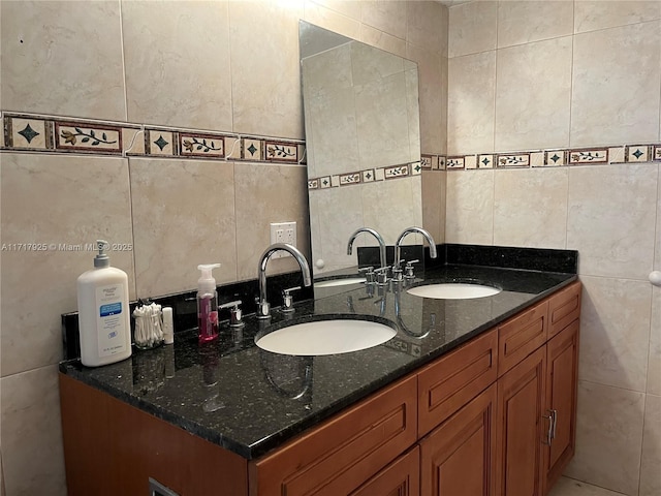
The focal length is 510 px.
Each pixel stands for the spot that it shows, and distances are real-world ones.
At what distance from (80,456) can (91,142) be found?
688 mm

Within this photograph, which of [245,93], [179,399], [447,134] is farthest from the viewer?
[447,134]

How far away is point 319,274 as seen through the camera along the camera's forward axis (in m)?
1.77

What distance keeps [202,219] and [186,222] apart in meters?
0.05

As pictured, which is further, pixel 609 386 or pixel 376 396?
pixel 609 386

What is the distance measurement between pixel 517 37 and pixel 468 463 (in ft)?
6.00

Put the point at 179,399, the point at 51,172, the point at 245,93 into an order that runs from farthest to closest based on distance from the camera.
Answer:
1. the point at 245,93
2. the point at 51,172
3. the point at 179,399

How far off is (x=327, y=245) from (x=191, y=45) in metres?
0.79

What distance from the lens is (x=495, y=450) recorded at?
5.10ft

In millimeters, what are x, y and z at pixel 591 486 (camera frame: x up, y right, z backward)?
(-1061, 1162, -2252)

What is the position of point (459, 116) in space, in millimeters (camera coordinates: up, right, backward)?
(646, 631, -2479)

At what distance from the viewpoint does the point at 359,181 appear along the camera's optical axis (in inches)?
76.4

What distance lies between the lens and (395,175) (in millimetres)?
2164

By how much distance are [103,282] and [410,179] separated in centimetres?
151

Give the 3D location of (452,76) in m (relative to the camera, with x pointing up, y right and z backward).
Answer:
(0.84, 0.60, -2.49)

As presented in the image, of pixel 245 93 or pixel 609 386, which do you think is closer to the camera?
pixel 245 93

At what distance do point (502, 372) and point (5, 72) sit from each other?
149cm

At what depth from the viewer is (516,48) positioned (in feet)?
7.48

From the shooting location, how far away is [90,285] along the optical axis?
3.42 ft

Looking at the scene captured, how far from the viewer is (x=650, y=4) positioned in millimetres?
1953

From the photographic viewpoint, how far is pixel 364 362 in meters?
1.10

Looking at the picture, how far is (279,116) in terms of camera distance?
1604 millimetres

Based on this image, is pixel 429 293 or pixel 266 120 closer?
pixel 266 120
